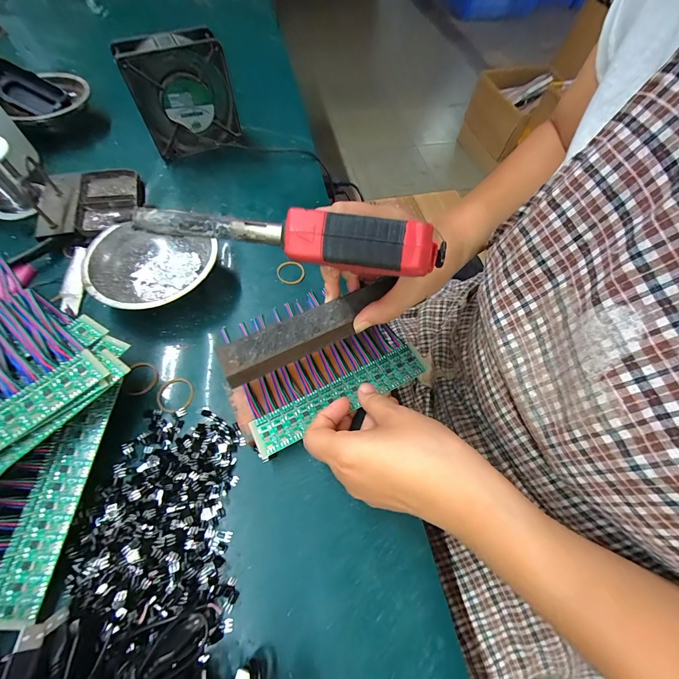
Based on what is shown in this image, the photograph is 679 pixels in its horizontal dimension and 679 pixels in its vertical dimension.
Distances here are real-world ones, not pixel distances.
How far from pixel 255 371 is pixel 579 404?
207 mm

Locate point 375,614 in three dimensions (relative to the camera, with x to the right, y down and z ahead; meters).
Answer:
(0.025, 0.194, 0.217)

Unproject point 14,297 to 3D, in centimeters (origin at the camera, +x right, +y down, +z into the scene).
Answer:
(-27.5, -3.6, 26.0)

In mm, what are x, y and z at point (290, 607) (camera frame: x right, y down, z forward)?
(-35, 189, 217)

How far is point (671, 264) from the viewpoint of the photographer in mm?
139

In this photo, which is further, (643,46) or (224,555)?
(224,555)

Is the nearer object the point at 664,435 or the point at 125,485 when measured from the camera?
the point at 664,435

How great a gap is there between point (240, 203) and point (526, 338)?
36.8cm

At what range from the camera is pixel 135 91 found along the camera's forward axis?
0.363 meters

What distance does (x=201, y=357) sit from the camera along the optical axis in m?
0.302

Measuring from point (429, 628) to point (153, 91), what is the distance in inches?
23.87

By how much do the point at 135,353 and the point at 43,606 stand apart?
190 millimetres

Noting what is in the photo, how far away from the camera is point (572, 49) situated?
1.415 meters

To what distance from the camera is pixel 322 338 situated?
0.828 feet

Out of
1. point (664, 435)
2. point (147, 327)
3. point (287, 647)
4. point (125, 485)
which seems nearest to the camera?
point (664, 435)

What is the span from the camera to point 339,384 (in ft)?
0.910

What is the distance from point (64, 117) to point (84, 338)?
0.405 m

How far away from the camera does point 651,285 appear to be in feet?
0.470

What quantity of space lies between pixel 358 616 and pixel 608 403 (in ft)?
0.693

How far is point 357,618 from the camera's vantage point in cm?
21.5

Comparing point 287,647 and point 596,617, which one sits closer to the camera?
point 596,617

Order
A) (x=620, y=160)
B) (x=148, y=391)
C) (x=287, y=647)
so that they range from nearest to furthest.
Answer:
(x=620, y=160) → (x=287, y=647) → (x=148, y=391)

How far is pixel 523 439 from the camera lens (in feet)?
0.775
